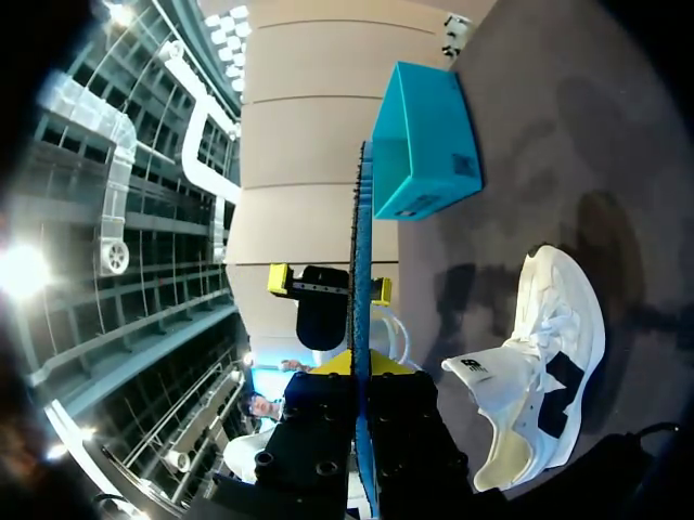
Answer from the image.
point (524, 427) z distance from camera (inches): 5
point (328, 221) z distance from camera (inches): 68
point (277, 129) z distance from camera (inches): 61
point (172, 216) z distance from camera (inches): 164
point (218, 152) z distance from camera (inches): 202
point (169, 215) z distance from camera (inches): 159
